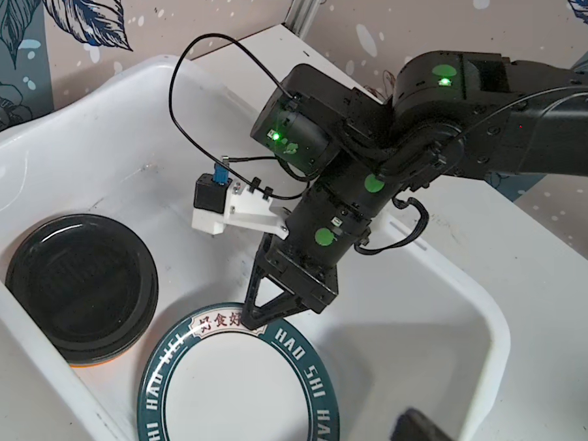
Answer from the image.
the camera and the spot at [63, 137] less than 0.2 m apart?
Nope
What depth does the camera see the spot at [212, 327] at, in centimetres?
About 47.5 cm.
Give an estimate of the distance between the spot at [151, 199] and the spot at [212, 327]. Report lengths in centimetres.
About 17.0 cm.
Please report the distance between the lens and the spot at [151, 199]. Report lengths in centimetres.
Looks like 53.4 cm.
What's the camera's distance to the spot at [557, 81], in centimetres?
Roughly 32.9 cm.
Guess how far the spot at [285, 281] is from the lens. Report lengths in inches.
Roughly 15.8 in.
